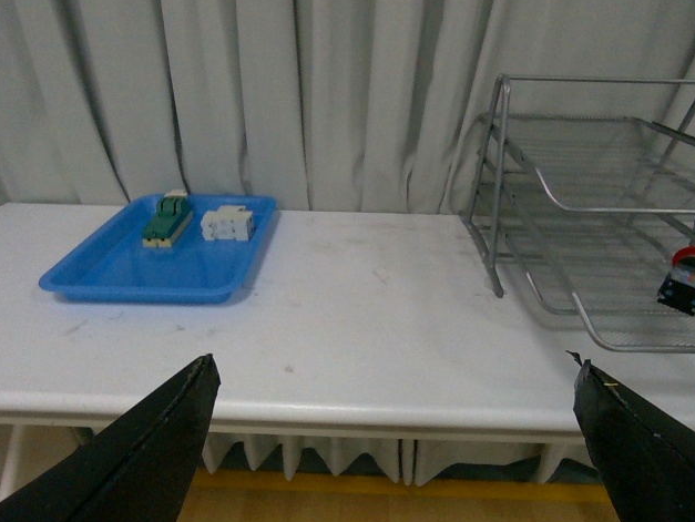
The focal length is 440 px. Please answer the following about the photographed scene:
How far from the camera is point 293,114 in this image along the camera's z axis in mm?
690

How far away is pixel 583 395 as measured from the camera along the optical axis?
96 millimetres

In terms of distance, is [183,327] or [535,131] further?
[535,131]

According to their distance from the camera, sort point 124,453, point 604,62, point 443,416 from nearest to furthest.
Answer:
point 124,453 < point 443,416 < point 604,62

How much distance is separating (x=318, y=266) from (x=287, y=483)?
2.599ft

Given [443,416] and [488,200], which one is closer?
[443,416]

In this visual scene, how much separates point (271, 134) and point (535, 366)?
510mm

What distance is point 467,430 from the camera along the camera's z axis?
1.373 ft

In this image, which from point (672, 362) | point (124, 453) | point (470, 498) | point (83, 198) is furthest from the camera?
point (470, 498)

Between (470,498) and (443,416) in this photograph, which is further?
(470,498)

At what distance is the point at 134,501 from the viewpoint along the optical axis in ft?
0.231

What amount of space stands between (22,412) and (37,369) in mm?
49

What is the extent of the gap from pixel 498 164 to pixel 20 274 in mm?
679

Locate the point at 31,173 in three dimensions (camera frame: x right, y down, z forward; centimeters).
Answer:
(-56.3, -15.6, 78.6)

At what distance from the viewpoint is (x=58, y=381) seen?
1.473ft

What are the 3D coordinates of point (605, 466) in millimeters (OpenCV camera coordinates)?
(52, 41, 87)

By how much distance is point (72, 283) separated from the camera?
587 millimetres

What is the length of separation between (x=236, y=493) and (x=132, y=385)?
851 millimetres

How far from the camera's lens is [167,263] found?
0.654 meters

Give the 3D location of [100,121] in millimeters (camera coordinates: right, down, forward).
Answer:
(-411, -232, 734)

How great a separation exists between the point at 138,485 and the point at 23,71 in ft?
2.758

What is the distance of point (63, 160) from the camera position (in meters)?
0.748

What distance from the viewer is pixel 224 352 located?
0.489m
